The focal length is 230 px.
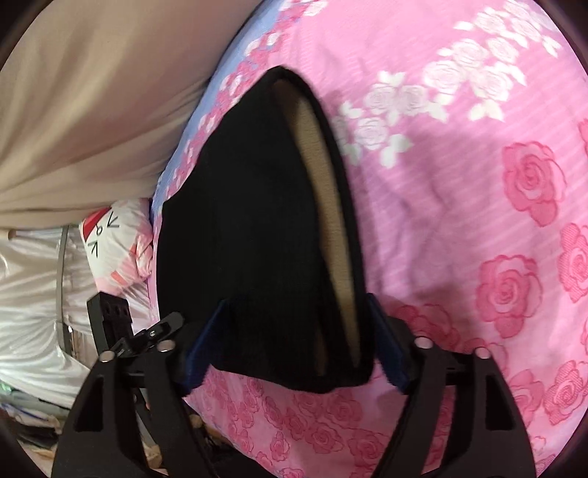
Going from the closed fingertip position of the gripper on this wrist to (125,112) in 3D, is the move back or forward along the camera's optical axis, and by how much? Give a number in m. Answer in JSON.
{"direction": "forward", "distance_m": 0.217}

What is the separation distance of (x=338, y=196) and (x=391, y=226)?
0.03m

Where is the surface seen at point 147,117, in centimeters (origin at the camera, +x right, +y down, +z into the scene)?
(-33.5, -28.4, 40.4)

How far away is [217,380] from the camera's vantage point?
0.818ft

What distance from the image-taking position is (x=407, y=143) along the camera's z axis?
9.4 cm

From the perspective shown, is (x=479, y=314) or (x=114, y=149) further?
(x=114, y=149)

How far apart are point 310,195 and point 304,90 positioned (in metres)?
0.08

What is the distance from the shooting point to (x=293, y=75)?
0.421 ft

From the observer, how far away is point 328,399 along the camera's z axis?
0.382 ft

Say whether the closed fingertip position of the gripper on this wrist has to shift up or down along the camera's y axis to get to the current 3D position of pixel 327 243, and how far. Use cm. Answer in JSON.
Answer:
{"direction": "up", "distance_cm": 3.4}

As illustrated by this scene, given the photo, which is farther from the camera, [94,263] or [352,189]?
[94,263]

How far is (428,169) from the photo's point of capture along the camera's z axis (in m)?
0.09

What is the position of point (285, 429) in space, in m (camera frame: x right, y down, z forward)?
(-0.004, 0.161, 0.144)

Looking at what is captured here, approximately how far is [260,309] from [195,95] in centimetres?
52.0

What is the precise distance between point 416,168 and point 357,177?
0.111 feet

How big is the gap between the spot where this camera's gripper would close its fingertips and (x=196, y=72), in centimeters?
48.5

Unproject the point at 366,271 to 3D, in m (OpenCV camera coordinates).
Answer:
(0.037, 0.016, 0.109)

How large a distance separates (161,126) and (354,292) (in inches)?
23.45

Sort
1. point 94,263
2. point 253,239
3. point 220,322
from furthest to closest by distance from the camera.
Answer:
point 94,263 > point 253,239 > point 220,322

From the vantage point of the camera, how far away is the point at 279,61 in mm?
205

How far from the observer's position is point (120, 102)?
12.20 inches

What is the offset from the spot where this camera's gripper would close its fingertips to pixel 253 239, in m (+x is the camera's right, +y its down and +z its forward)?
(-0.024, -0.036, 0.011)

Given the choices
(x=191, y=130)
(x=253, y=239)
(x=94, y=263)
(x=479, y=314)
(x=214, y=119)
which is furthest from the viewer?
(x=94, y=263)

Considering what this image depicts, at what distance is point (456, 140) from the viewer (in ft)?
0.24

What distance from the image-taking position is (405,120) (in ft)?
0.30

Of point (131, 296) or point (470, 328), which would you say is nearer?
point (470, 328)

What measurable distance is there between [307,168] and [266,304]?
7.8cm
